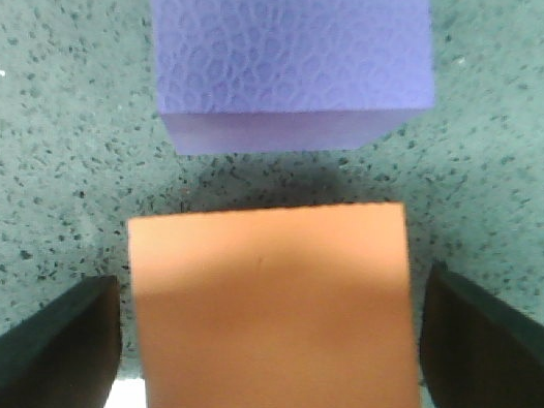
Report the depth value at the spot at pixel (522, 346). 79 mm
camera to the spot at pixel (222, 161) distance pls 165 mm
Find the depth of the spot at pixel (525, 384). 78 mm
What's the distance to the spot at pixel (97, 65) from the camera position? 163 mm
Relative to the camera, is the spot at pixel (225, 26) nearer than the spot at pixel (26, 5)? Yes
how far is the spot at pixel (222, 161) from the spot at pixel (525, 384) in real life 111 mm
